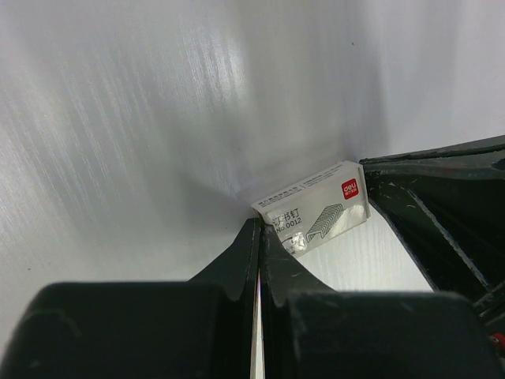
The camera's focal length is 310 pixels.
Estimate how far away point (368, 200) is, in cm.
15.3
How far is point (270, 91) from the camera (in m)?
0.13
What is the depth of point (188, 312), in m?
0.03
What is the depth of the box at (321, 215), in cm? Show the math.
True size ~ 3.1 cm
Opposite edges: (304, 180), (332, 237)
Size in pixels = sqrt((332 - 304)**2 + (237 - 180)**2) = 64 px
Depth = focal length * true size / size in pixels = 310 * 3.1 / 64 = 15.0 cm
